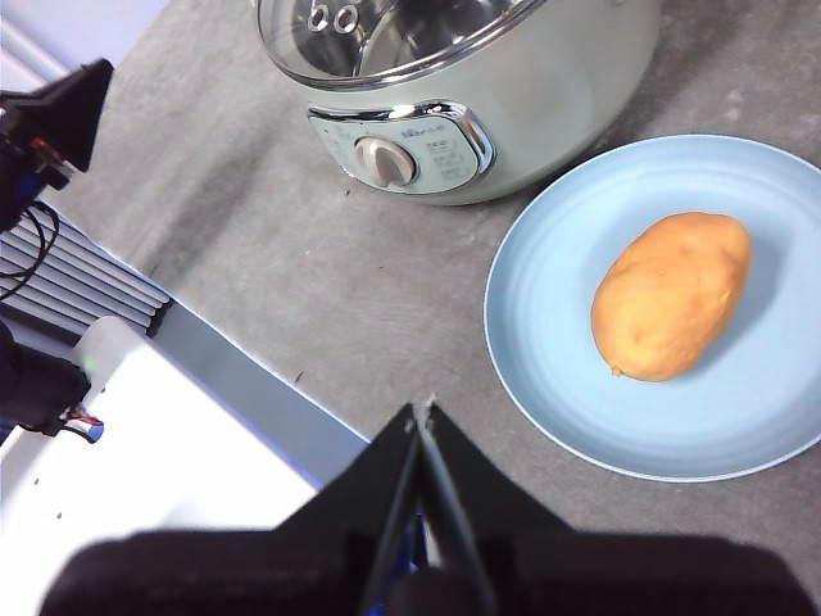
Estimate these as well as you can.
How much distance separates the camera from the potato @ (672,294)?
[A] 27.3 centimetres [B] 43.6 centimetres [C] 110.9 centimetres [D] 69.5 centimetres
[A]
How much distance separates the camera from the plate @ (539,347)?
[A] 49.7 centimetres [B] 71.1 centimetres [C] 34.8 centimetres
[C]
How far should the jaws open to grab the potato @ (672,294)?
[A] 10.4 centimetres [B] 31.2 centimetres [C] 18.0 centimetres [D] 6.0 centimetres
[D]
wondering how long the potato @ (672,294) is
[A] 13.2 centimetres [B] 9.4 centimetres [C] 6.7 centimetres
[B]
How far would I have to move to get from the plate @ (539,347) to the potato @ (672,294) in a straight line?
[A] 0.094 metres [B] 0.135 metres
[A]
